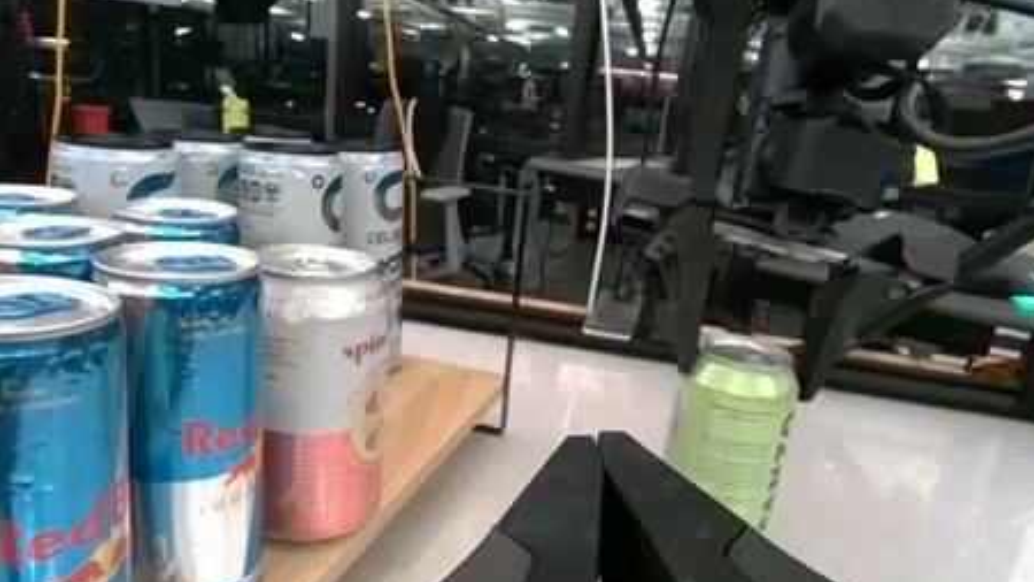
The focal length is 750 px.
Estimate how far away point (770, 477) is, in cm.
40.2
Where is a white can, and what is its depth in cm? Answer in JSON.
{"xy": [116, 166], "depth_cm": 34.8}
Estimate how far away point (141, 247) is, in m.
0.25
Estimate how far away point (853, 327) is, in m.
0.40
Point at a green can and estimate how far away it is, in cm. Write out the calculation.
Pixel: (738, 387)
Edges: (673, 414), (787, 441)
Span in the image = √((787 − 673)² + (441 − 414)²) = 117 px
True span ≈ 6.1 cm
Distance from the camera = focal length × true span ÷ span in the image = 750 × 6.1 ÷ 117 = 39.1 cm
